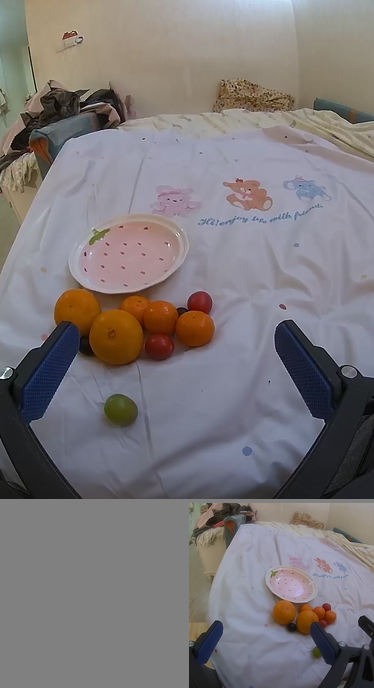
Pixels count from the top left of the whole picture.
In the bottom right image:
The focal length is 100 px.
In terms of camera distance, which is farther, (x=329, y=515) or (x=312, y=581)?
(x=329, y=515)

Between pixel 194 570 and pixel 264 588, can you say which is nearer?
pixel 264 588

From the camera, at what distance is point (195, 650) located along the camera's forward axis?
0.156ft

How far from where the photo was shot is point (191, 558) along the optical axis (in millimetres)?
1217

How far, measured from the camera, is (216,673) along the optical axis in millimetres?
143

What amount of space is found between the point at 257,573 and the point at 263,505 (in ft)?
4.941

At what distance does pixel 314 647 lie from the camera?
0.227 meters

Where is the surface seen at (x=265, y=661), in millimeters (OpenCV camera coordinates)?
(-29, 141, 185)

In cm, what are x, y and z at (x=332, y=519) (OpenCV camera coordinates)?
(103.9, -138.6, 137.1)

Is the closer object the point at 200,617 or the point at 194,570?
the point at 200,617

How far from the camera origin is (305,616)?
248 millimetres

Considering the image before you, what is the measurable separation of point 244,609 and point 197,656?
213mm

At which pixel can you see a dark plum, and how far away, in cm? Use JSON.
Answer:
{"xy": [291, 627], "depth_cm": 25.2}

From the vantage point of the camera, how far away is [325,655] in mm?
72

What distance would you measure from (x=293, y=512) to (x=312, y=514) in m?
0.379

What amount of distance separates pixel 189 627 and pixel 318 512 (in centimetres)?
238.0

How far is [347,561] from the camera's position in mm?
688

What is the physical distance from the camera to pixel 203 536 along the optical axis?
537 mm
